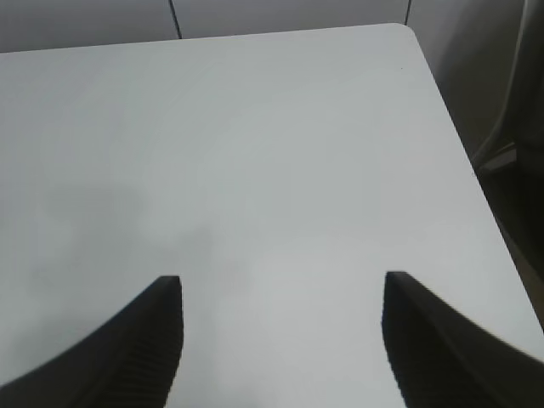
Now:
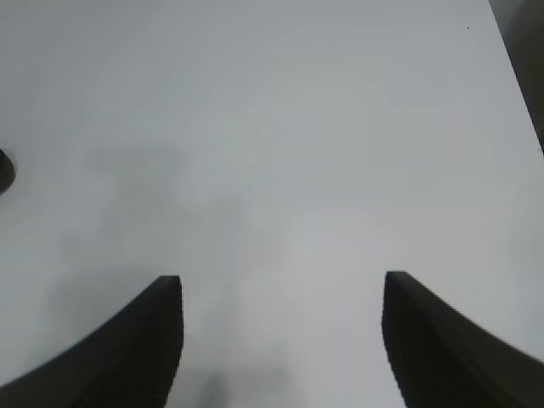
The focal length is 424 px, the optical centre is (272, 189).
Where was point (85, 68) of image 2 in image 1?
[41, 127]
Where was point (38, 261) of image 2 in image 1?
[5, 322]
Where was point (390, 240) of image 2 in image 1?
[345, 266]
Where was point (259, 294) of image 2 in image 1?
[227, 331]
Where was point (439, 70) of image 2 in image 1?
[375, 106]
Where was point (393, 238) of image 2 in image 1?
[347, 264]
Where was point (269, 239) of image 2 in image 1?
[233, 277]
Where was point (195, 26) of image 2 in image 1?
[147, 80]
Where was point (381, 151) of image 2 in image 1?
[330, 184]
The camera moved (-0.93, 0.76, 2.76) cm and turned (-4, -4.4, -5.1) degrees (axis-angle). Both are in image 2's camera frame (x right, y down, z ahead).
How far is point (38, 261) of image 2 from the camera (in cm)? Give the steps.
Same point in image 1: (5, 322)
Lens distortion: small
Corrected for the turn = (5, 322) rotated by (4, 4.4, 5.1) degrees = (44, 264)
Shift in x = 44 - 38 = 6 px, too small to triangulate
Depth ≈ 37.3 cm
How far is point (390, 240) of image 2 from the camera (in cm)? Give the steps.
Same point in image 1: (345, 266)
Lens distortion: small
Corrected for the turn = (345, 266) rotated by (4, 4.4, 5.1) degrees = (372, 244)
Shift in x = 372 - 390 = -18 px
Pixels from centre = 372 - 272 = 100 px
Depth = (focal length · move right - pixels from centre · move ahead) / shift = (424 · (-0.93) - 100 · 2.76) / (-18) = (-394.32 - 276) / (-18) = -670.32 / (-18) = 37.2 cm
